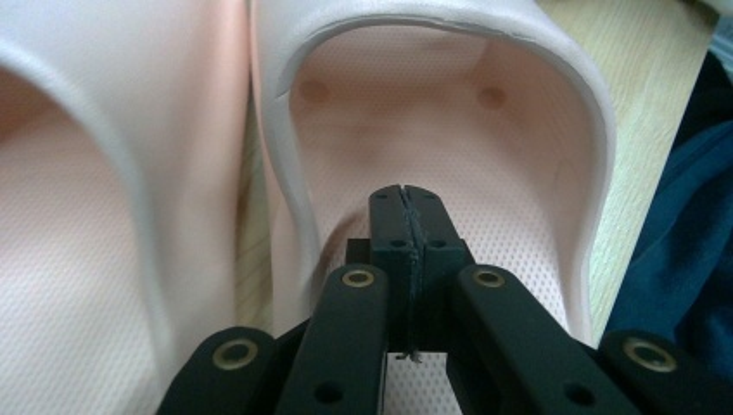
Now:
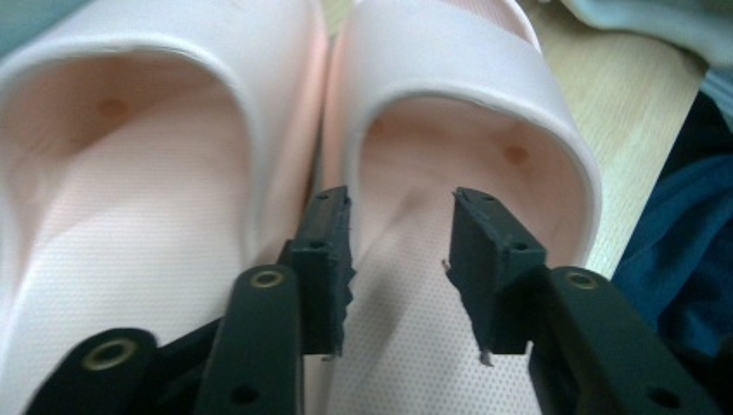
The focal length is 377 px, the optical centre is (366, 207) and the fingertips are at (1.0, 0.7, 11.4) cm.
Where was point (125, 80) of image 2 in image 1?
out of view
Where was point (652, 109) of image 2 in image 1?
[655, 76]
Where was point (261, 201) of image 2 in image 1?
[158, 239]
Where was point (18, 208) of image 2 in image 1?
out of view
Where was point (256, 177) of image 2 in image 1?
[136, 211]
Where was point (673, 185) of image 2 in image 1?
[682, 161]
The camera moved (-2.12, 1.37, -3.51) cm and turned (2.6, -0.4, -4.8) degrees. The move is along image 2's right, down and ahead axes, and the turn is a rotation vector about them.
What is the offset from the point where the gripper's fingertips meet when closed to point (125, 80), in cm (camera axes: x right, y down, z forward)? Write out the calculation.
Match in image 1: out of view, so can't triangulate
Estimated depth ≈ 15.1 cm
Right of the camera ≈ -9.8 cm
Down from the camera ≈ -5.2 cm
From the fingertips = (right, down, depth) - fingertips = (-9.8, -5.2, 15.1) - (1.0, 0.7, 11.4) = (-10.8, -5.9, 3.7) cm
Between the fingers? no
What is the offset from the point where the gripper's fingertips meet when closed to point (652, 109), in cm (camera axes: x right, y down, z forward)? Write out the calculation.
Match in image 1: (655, 76)
Lens distortion: small, but there's too little parallax to triangulate reliably
Estimated depth ≈ 21.3 cm
Right of the camera ≈ 16.4 cm
Down from the camera ≈ -5.6 cm
From the fingertips = (right, down, depth) - fingertips = (16.4, -5.6, 21.3) - (1.0, 0.7, 11.4) = (15.4, -6.3, 9.9) cm
Between the fingers? no
